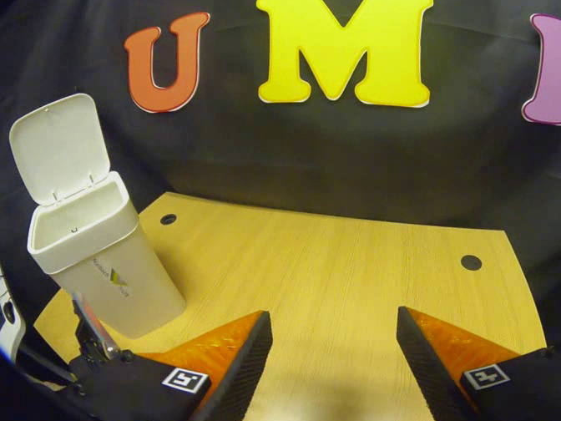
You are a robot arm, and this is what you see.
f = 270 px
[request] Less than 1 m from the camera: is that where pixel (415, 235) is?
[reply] yes
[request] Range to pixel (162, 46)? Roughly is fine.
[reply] Seen from the camera, pixel (162, 46) lies at a depth of 55 cm.
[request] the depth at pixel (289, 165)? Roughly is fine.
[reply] Looking through the camera, pixel (289, 165) is about 64 cm away.
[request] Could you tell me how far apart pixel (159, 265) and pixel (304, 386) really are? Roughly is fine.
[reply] The Euclidean distance from pixel (159, 265) to pixel (304, 386) measures 33 cm.
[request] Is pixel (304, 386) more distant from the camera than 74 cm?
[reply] no
